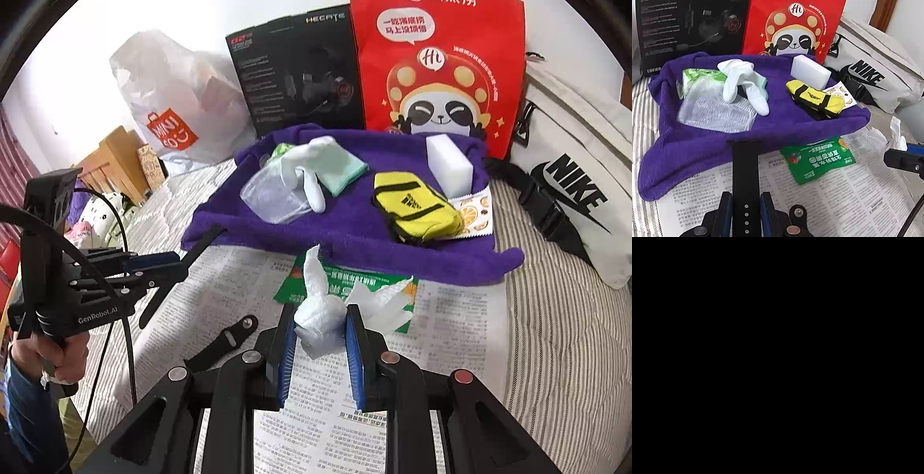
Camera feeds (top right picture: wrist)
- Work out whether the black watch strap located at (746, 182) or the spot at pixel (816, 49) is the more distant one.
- the spot at pixel (816, 49)
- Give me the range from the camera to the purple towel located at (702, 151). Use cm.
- 16.1 cm
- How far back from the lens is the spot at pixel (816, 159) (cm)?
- 23.5 cm
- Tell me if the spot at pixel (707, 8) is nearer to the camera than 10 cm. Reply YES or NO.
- NO
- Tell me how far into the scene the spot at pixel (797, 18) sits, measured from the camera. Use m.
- 0.344 m
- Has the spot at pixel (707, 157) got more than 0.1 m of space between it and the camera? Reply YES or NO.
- YES
